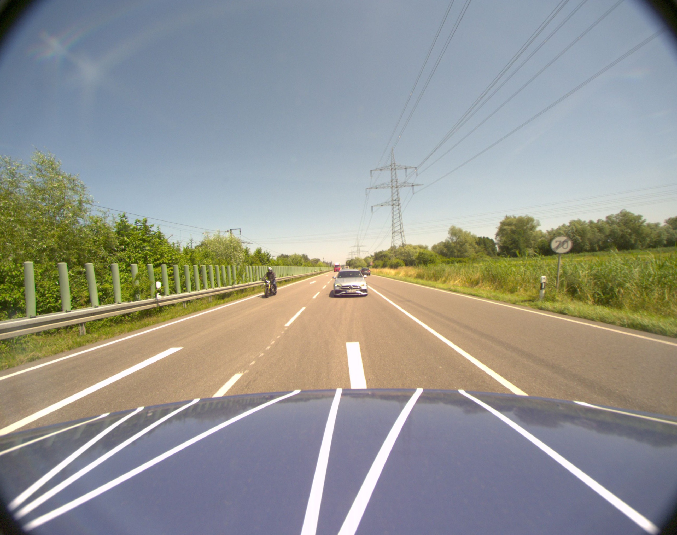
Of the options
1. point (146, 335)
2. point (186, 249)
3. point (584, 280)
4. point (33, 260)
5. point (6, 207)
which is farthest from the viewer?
point (186, 249)

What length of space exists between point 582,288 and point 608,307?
117 centimetres

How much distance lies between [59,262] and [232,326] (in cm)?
728

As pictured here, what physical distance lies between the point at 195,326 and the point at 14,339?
11.0 ft

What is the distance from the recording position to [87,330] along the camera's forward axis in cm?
647

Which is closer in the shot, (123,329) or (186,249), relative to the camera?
(123,329)

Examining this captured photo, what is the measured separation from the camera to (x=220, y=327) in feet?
24.0

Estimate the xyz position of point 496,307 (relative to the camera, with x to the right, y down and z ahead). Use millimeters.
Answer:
(5843, 1389, 8869)

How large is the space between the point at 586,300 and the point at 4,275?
1895 cm

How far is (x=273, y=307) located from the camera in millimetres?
10711

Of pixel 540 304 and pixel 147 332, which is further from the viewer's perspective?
pixel 540 304

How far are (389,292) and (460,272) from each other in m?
6.38

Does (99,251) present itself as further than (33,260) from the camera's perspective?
Yes

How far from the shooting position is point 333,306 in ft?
33.8

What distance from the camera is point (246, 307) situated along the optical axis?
11065mm

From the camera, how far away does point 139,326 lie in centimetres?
762

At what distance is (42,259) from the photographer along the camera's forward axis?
26.1 feet

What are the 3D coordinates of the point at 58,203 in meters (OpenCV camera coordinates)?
(-9.64, -2.26, 8.15)

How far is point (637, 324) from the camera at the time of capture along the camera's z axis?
17.6 ft

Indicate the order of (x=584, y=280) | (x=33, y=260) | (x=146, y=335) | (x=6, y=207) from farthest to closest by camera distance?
(x=584, y=280) > (x=33, y=260) > (x=6, y=207) > (x=146, y=335)

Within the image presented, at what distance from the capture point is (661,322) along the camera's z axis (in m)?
5.42

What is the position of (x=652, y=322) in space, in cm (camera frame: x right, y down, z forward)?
(766, 128, 584)

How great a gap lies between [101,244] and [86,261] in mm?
807
